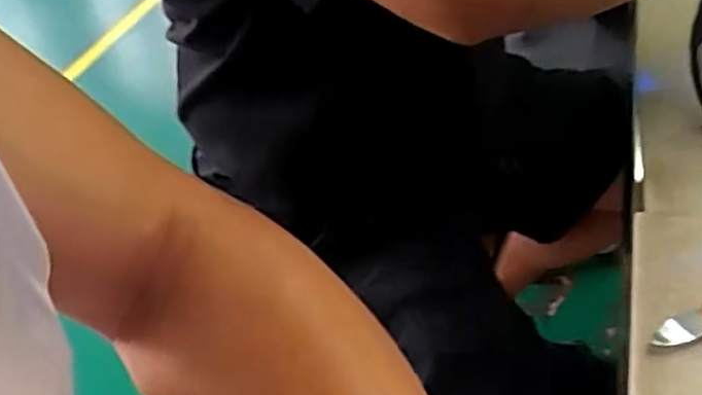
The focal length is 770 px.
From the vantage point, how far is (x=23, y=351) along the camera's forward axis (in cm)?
28.1

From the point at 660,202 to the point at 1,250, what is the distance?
499 millimetres

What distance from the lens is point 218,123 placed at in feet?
2.436

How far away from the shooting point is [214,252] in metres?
0.326

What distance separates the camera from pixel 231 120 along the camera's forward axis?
74.3cm

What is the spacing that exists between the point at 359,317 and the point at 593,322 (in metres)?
1.270

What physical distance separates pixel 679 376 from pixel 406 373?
0.794 feet

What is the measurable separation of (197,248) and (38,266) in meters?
0.065

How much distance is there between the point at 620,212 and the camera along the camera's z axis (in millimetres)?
1004

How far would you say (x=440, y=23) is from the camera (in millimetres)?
440

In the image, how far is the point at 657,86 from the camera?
0.742m

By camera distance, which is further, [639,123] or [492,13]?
[639,123]

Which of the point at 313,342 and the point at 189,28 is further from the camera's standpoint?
the point at 189,28

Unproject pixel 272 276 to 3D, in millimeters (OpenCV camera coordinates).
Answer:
(-32, 33, 324)

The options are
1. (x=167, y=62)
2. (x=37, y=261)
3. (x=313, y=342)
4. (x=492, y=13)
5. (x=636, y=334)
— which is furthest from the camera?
(x=167, y=62)

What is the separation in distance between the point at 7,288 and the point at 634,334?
1.281ft

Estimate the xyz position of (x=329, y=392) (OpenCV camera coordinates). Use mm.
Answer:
(-8, 75, 294)

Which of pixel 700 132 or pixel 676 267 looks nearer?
pixel 676 267

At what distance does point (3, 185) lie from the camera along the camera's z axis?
251mm

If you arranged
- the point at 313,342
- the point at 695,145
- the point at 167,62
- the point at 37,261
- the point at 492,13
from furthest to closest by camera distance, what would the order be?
1. the point at 167,62
2. the point at 695,145
3. the point at 492,13
4. the point at 313,342
5. the point at 37,261

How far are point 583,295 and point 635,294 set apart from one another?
1.049 m

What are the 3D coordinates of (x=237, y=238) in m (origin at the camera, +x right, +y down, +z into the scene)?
(-0.049, 0.018, 0.338)

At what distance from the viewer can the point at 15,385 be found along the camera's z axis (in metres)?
0.282
